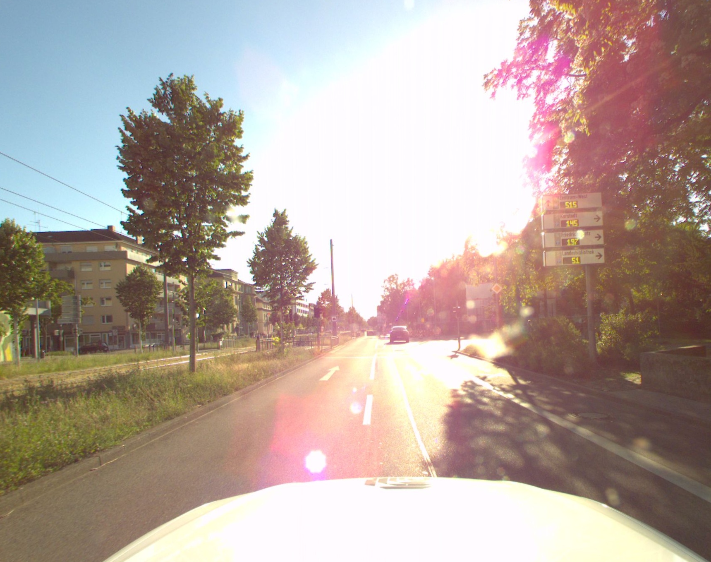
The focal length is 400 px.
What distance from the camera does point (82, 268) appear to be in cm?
6695

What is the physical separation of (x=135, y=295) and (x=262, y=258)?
50.7 feet

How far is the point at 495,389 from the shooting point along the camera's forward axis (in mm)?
9395

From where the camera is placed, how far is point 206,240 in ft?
33.1

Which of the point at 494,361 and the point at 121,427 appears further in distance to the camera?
the point at 494,361

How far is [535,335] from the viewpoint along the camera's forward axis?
17273 millimetres

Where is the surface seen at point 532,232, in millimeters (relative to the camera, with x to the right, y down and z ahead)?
(8699, -2302, 19289)

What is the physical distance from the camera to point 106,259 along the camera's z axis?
6669 cm

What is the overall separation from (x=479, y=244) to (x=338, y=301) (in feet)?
89.5

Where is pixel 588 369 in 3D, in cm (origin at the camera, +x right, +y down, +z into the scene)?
(637, 237, 1020)

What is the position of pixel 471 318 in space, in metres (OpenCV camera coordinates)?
(20.86, 6.55, 69.61)

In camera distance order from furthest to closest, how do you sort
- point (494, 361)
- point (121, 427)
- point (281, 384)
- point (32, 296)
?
point (32, 296), point (494, 361), point (281, 384), point (121, 427)

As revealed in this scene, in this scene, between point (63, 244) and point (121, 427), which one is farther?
point (63, 244)

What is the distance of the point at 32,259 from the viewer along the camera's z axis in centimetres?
2115

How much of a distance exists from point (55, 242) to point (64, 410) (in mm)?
74844

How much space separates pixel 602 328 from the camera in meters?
13.1

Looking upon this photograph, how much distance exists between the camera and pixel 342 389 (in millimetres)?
10058

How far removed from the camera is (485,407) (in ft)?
23.8

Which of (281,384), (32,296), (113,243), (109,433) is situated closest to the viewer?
(109,433)

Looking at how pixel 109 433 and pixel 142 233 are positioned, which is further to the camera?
pixel 142 233

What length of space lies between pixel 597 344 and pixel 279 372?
456 inches

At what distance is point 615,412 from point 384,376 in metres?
7.32

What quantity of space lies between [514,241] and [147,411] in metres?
22.8
